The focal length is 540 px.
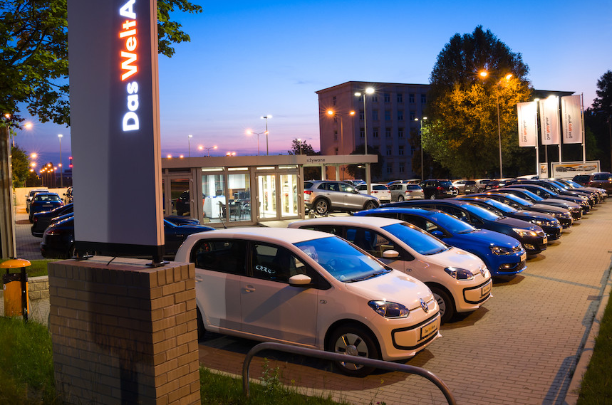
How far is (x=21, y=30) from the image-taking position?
12.6 m

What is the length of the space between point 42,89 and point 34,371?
424 inches

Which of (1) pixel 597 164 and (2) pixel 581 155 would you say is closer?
(1) pixel 597 164

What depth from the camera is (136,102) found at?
410 cm

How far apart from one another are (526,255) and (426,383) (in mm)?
8855

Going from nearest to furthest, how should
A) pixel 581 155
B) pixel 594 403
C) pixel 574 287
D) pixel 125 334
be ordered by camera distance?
pixel 125 334
pixel 594 403
pixel 574 287
pixel 581 155

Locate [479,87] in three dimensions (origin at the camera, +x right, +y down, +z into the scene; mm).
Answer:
(16602, -11094, 52307)

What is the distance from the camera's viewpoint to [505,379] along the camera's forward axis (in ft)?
20.6

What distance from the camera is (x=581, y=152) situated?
76570 mm

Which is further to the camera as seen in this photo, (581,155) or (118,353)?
(581,155)

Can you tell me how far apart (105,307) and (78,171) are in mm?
1222

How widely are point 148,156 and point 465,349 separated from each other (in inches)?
209

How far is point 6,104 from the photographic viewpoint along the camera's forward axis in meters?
13.8

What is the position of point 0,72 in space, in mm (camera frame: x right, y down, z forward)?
(-7067, -2995, 11936)

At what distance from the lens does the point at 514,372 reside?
6.48 metres

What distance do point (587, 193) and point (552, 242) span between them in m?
15.3

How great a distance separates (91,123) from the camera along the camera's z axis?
4347mm

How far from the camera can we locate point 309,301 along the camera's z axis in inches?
265

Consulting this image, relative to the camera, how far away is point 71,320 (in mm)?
4262

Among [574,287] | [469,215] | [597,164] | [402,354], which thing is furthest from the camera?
[597,164]

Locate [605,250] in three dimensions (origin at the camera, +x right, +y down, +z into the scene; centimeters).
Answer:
(842, 133, 1579)

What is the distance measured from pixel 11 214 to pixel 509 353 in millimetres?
13924

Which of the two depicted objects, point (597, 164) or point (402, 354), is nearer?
point (402, 354)
